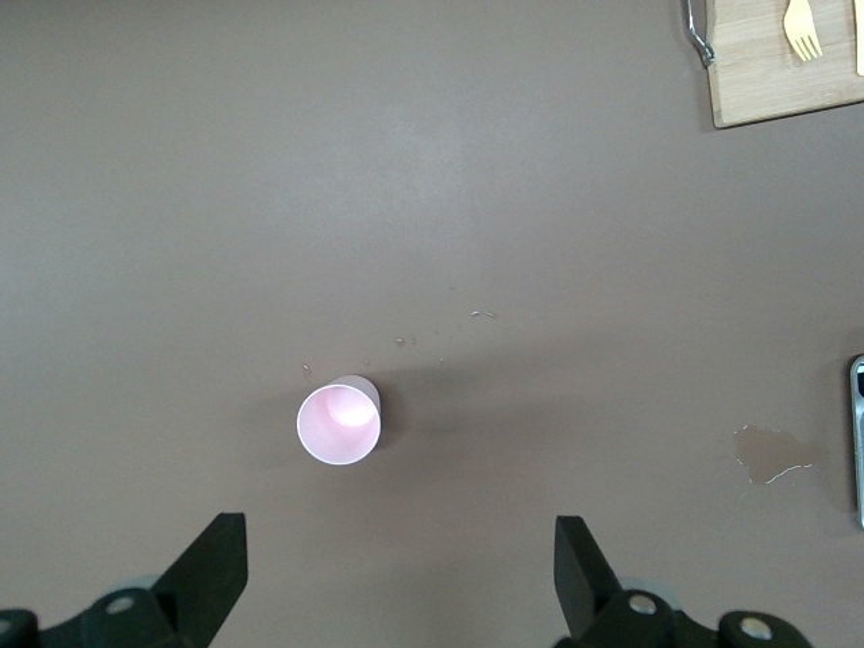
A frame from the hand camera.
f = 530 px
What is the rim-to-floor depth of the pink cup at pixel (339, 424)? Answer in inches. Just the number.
3
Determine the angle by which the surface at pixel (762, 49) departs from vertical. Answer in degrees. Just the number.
89
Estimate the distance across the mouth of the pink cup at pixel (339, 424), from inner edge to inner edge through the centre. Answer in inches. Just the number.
3
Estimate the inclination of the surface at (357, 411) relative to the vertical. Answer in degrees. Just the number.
88
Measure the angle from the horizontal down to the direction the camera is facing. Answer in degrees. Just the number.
82
